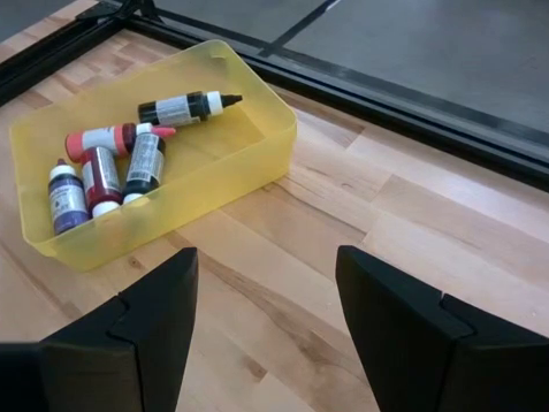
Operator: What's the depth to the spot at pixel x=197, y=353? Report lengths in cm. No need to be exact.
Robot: 29 cm
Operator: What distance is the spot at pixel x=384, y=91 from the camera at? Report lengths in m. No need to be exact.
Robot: 1.96 m
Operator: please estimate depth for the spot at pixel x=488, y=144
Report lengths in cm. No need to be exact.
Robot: 38 cm
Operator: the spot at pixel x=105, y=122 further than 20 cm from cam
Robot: yes
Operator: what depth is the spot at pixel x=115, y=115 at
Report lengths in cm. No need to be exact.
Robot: 43 cm
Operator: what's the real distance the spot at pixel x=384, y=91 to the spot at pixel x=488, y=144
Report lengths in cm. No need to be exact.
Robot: 171 cm
